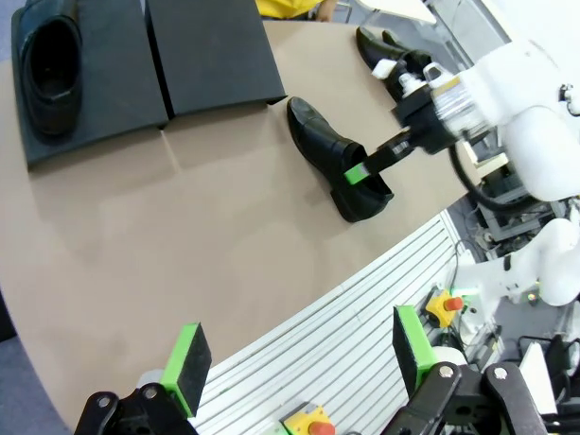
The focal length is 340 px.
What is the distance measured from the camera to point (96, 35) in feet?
1.30

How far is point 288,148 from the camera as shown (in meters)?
0.63

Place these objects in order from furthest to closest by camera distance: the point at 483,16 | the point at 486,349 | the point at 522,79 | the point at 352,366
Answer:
the point at 483,16, the point at 486,349, the point at 352,366, the point at 522,79

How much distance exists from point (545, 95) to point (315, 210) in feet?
1.39

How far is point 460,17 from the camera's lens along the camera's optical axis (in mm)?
3227

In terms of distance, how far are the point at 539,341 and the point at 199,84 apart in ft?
10.66

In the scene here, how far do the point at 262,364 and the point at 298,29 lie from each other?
30.12 inches

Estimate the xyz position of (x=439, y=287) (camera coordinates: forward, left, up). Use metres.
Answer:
(0.919, -0.432, -0.203)

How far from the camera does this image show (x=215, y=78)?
50.9 centimetres

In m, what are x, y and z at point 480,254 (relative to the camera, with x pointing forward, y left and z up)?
(2.488, -1.537, -0.297)

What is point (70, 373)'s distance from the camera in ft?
1.14

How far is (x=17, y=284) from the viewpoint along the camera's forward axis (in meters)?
0.34

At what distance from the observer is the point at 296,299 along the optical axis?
21.49 inches

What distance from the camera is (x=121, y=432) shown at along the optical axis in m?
0.10

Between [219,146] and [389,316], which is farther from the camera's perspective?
[389,316]

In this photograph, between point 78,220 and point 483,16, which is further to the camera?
point 483,16

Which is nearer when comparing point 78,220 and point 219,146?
point 78,220

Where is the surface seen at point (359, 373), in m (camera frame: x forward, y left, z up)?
(0.717, -0.156, -0.353)

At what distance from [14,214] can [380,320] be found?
778mm

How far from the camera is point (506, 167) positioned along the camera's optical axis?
96.48 inches

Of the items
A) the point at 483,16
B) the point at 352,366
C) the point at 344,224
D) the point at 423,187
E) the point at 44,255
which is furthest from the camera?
the point at 483,16

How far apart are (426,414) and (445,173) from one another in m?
0.91

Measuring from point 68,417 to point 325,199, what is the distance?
1.826ft
